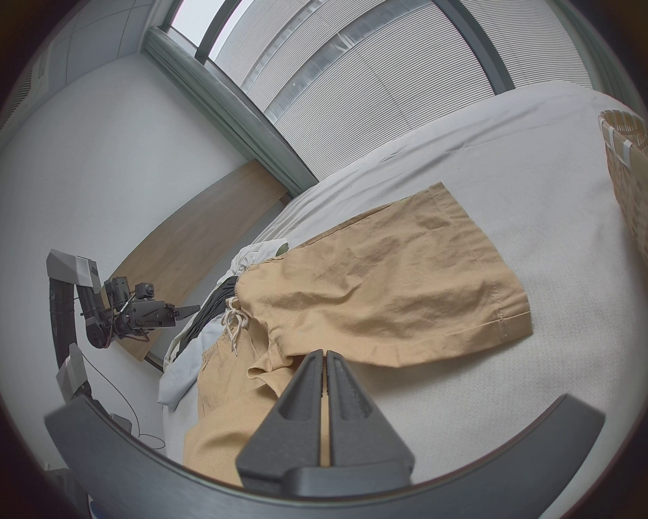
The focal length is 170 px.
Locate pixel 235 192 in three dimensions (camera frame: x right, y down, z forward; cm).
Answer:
(-61.1, -47.2, 108.6)

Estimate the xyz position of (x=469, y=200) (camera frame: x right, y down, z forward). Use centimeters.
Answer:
(17.4, -7.2, 16.4)

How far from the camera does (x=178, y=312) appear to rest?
30.1cm

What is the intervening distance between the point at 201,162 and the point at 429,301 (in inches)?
57.62

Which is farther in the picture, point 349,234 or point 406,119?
point 406,119

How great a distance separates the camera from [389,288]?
0.15m

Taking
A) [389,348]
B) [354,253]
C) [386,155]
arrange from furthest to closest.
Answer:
[386,155] > [354,253] > [389,348]

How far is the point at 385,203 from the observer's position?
0.971ft

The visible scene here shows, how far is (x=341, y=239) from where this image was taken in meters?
0.31

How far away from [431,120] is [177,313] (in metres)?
1.35

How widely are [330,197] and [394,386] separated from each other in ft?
1.85

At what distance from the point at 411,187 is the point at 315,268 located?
0.728 feet

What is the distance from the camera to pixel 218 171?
106.1 cm

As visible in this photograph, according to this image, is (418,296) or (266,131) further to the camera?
(266,131)

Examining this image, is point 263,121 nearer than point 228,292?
No

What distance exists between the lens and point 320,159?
3.928 feet

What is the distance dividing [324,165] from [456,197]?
3.991 ft

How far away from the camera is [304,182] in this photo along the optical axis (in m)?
1.28

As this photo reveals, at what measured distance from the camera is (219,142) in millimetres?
1089

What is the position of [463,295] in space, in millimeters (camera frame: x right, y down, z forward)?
(94, 23, 97)

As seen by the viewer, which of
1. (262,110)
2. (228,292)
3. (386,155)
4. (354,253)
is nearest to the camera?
(354,253)

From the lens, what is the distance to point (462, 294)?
3.84 inches

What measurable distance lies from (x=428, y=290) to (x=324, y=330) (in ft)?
0.28
